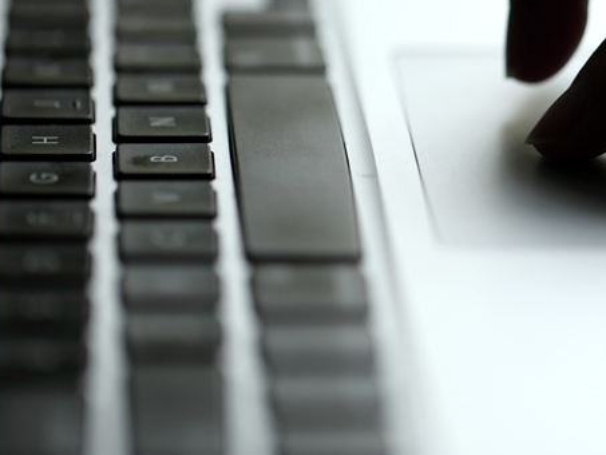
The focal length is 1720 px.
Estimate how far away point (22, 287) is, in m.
0.25
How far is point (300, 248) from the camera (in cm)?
25.9
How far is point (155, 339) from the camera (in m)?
0.24
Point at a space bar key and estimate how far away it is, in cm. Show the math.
Position in the image: (290, 170)
Edges: (268, 75), (312, 260)
Size in the image = sqrt((312 - 268)^2 + (260 - 75)^2) = 190 px
Real size ≈ 3.1 cm
Distance from the camera = focal length * real size / size in the image = 1720 * 3.1 / 190 = 28.1 cm
